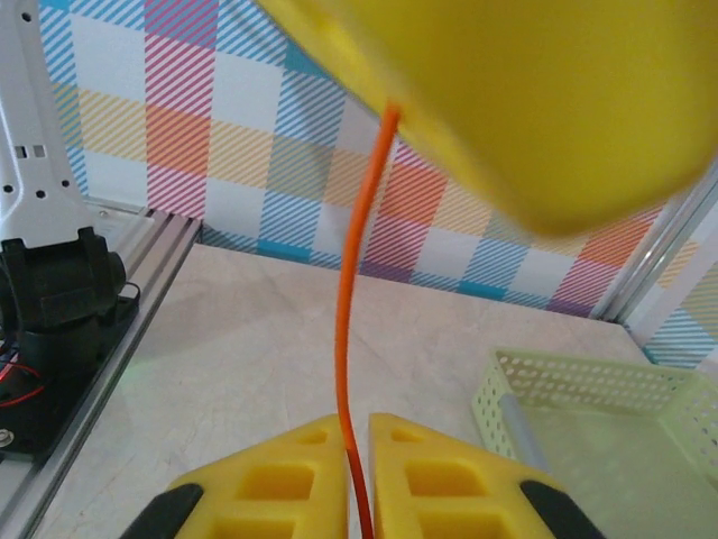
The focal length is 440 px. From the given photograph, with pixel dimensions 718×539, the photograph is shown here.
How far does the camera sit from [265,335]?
0.517 metres

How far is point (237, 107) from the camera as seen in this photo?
58.9 centimetres

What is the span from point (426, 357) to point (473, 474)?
1.628 ft

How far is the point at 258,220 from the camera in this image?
0.689 m

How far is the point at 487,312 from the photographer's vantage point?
67.2cm

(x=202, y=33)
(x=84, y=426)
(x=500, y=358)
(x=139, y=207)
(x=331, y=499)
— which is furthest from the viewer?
(x=139, y=207)

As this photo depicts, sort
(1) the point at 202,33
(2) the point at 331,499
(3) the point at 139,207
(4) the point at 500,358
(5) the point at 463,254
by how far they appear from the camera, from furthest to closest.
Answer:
(5) the point at 463,254, (3) the point at 139,207, (1) the point at 202,33, (4) the point at 500,358, (2) the point at 331,499

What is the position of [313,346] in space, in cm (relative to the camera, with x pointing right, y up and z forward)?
(-4.7, -8.9, 52.1)

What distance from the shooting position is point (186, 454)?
37.6cm

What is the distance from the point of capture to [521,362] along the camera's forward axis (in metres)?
0.479

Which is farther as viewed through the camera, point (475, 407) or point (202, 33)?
point (202, 33)

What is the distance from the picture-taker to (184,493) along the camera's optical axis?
0.062 metres

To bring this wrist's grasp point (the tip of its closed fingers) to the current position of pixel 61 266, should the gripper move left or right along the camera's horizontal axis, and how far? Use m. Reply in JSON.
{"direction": "left", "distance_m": 0.224}

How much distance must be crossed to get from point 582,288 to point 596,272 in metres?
0.036

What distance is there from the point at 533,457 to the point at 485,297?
0.445m

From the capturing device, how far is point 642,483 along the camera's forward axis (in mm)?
465

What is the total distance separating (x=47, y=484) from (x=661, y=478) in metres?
0.590

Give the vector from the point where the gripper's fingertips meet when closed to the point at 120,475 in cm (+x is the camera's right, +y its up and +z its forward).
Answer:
(-18.7, -12.8, 25.6)

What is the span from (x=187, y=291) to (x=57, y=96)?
1.045ft

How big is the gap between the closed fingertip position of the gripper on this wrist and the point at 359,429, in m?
0.370

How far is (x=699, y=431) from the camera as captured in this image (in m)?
0.509

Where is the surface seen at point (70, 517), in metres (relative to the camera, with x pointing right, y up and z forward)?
(-0.206, -0.178, 0.317)

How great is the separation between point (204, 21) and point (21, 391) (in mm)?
447

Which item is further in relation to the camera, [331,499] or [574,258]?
[574,258]

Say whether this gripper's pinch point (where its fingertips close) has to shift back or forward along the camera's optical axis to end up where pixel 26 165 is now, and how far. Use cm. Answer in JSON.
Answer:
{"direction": "forward", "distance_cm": 21.3}

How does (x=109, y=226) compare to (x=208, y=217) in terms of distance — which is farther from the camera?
(x=208, y=217)

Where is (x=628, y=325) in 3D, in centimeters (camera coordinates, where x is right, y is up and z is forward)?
(48.2, -9.5, 76.6)
